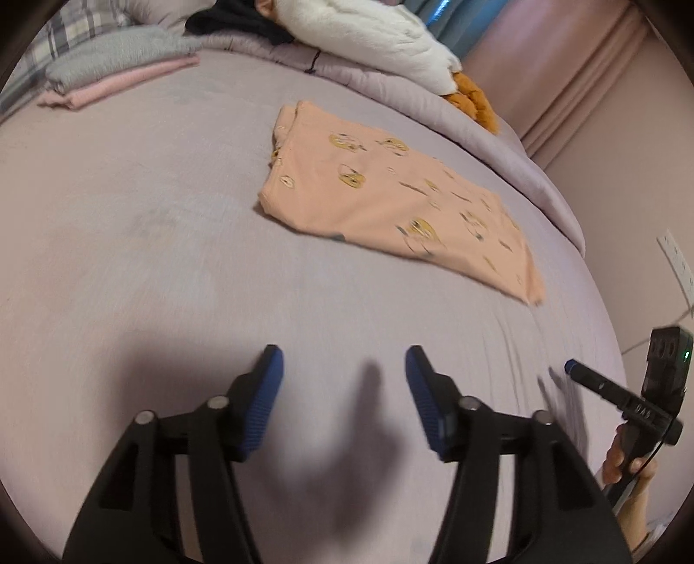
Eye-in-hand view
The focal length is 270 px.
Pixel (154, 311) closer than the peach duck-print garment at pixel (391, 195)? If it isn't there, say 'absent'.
yep
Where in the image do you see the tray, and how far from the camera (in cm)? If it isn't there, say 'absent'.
absent
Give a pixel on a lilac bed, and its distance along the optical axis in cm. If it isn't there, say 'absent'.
(130, 217), 12.5 centimetres
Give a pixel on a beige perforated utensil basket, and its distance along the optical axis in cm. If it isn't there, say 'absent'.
absent
